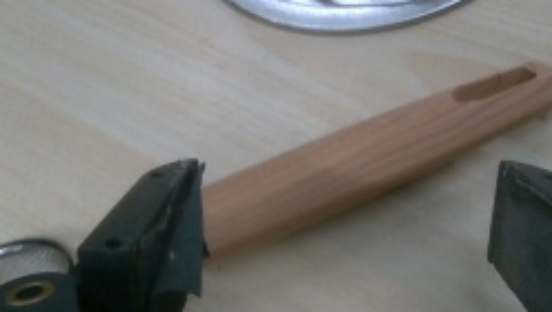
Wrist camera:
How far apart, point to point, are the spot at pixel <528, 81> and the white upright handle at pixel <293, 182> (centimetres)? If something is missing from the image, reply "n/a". n/a
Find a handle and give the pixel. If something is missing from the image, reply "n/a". <377, 159>
